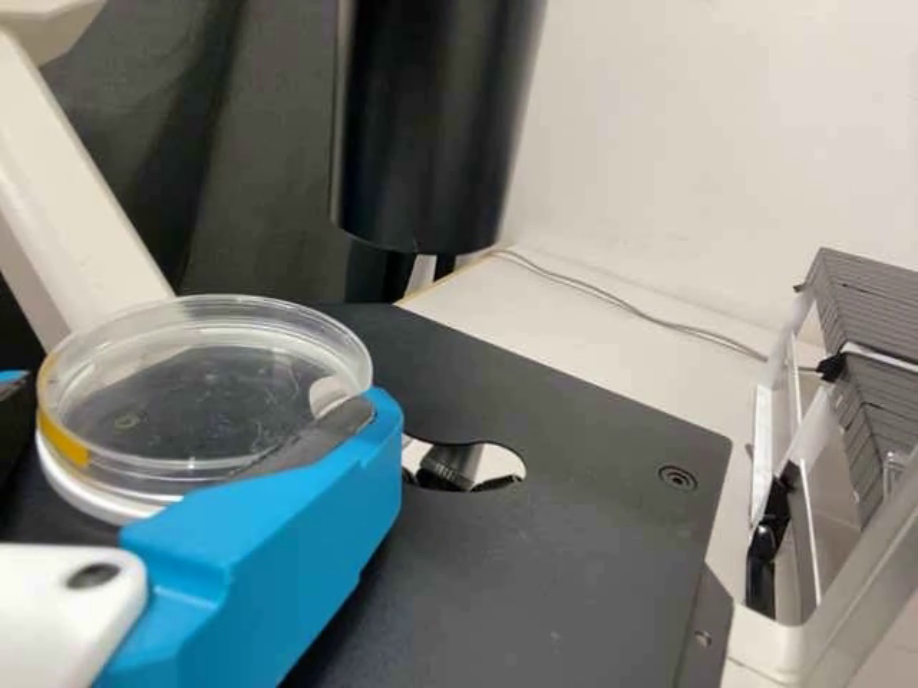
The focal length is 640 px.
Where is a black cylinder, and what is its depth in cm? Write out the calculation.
Location: (432, 79)
Opposite edges: (336, 121), (519, 128)
Size in the image = √((519 − 336)² + (128 − 121)²) = 183 px
Actual size ≈ 4.4 cm
Distance from the camera = focal length × actual size ÷ size in the image = 640 × 4.4 ÷ 183 = 15.4 cm
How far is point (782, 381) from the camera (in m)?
0.532
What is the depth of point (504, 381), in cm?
26.1
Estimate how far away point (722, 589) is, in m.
0.190
